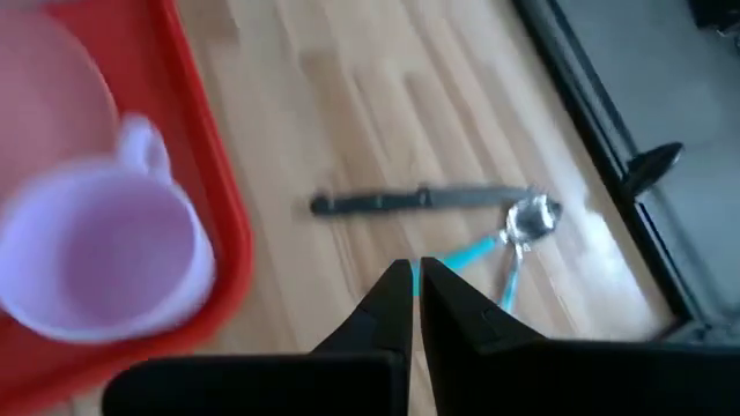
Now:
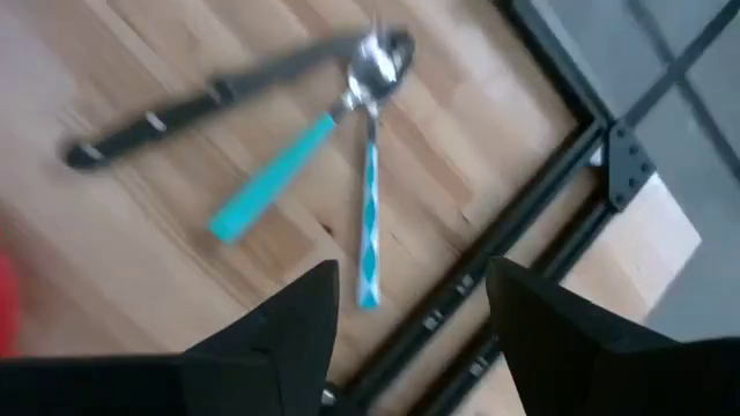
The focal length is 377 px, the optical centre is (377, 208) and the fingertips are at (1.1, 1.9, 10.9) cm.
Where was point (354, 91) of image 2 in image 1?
[509, 231]
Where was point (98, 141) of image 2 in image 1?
[336, 199]
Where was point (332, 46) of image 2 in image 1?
[504, 193]
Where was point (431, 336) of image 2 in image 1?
out of view
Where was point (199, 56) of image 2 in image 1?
[413, 169]
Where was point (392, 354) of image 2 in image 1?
out of view
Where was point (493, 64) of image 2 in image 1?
[611, 246]
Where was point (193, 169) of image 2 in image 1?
[383, 244]
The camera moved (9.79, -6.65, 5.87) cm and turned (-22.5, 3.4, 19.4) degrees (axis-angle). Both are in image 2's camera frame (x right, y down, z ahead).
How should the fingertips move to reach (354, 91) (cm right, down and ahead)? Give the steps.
Same point in image 1: (509, 231)
Lens distortion: small
With the camera's turn undone = (509, 231) rotated by (22.5, -3.4, -19.4) degrees = (468, 36)
Shift in x = 468 - 354 = 114 px
Pixels from centre = 468 - 377 = 91 px
Depth = (focal length * move right - pixels from centre * move ahead) / shift = (377 * 9.79 - 91 * 5.87) / 114 = (3690.83 - 534.17) / 114 = 3156.66 / 114 = 27.7 cm
Right of the camera = (x - centre x) * depth / focal length = (354 - 377) * 27.7 / 377 = -1.7 cm
Down from the camera = (y - centre y) * depth / focal length = (91 - 208) * 27.7 / 377 = -8.6 cm
From the fingertips = (right, down, depth) - fingertips = (-1.7, -8.6, 27.7) - (1.1, 1.9, 10.9) = (-2.8, -10.5, 16.8) cm
Between the fingers? no
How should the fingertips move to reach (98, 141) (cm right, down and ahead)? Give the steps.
Same point in image 1: (336, 199)
Lens distortion: small
With the camera's turn undone = (336, 199) rotated by (22.5, -3.4, -19.4) degrees = (282, 64)
Shift in x = 282 - 98 = 184 px
Pixels from centre = 282 - 377 = -95 px
Depth = (focal length * move right - pixels from centre * move ahead) / shift = (377 * 9.79 - (-95) * 5.87) / 184 = (3690.83 - (-557.65)) / 184 = 4248.48 / 184 = 23.1 cm
Right of the camera ~ -17.4 cm
Down from the camera ~ -4.1 cm
From the fingertips = (right, down, depth) - fingertips = (-17.4, -4.1, 23.1) - (1.1, 1.9, 10.9) = (-18.5, -6.0, 12.2) cm
Between the fingers? no
